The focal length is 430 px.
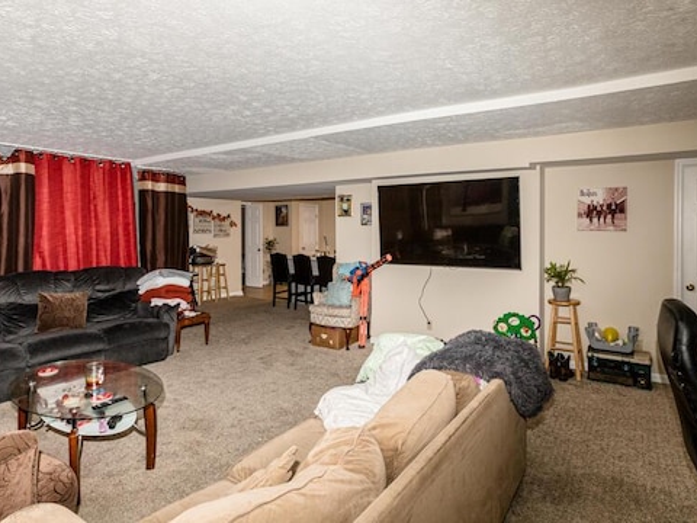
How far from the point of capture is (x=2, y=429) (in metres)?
3.17

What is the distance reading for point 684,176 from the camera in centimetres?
373

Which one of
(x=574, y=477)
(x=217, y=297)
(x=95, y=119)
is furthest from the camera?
(x=217, y=297)

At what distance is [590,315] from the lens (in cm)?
423

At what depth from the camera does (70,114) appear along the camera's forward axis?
3.53 m

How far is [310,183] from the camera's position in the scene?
5789 mm

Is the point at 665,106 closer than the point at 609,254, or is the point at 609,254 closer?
the point at 665,106

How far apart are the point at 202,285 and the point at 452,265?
519 centimetres

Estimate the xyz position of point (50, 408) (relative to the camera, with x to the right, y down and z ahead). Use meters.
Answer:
(-1.70, 0.84, 2.57)

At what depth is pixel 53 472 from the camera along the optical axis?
170 cm

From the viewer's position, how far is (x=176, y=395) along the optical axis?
3.70 m

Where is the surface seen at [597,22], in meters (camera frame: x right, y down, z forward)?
(1.12, -1.08, 1.90)

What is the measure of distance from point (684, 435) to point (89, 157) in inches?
251

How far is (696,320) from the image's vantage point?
1669 mm

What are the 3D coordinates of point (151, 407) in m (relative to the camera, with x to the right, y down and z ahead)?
(-1.16, 0.86, 2.63)

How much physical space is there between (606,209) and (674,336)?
2.80 metres

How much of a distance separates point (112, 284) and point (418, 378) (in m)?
4.38

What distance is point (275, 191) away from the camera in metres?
6.93

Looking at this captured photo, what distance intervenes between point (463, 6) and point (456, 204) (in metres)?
2.91

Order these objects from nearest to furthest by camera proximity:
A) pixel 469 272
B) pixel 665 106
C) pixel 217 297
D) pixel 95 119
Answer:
pixel 665 106 < pixel 95 119 < pixel 469 272 < pixel 217 297

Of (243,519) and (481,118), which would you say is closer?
(243,519)

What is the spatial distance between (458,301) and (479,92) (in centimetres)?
251

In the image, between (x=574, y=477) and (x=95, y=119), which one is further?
(x=95, y=119)
